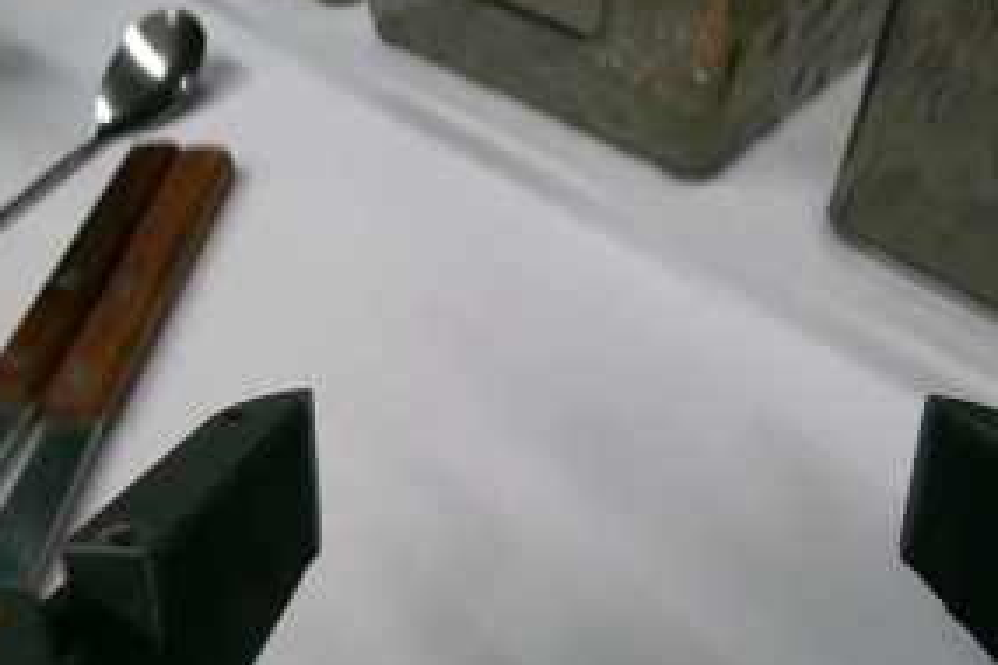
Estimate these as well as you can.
<question>What's the distance to the tan wooden handle located at <89, 383> from the camera position? Tell me briefly.</question>
<answer>Roughly 170 millimetres from the viewpoint.</answer>
<question>The tan wooden handle located at <89, 383> width? Tell me briefly.</question>
<answer>Around 16 millimetres across.</answer>
